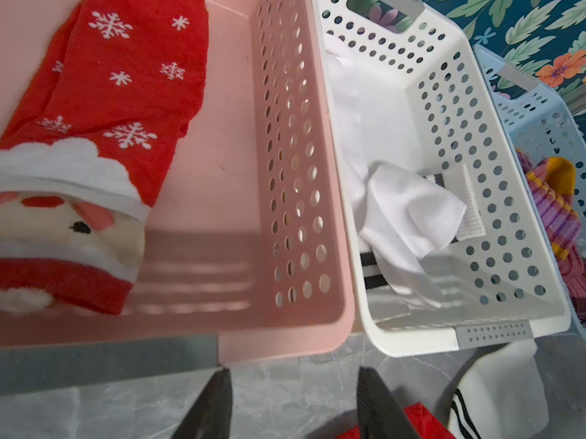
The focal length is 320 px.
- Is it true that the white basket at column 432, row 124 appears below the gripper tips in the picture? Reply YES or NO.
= NO
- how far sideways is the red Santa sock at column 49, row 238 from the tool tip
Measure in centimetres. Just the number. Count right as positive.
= -12
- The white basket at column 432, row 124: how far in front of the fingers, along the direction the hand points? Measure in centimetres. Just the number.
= 31
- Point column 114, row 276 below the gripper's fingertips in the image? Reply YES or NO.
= NO
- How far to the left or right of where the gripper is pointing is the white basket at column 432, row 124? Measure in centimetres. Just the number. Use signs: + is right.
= 15
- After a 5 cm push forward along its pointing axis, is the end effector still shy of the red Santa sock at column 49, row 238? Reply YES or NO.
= YES
